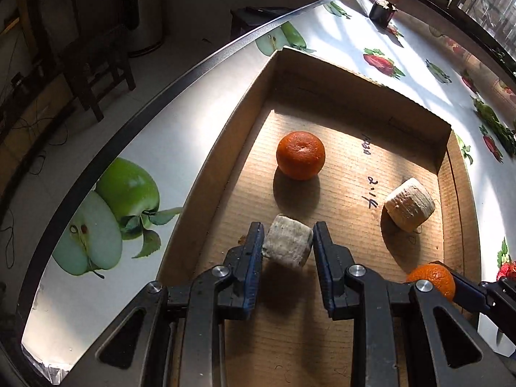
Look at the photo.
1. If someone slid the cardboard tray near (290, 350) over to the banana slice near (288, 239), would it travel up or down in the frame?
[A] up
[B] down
A
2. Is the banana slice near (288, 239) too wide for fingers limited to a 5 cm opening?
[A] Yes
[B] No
B
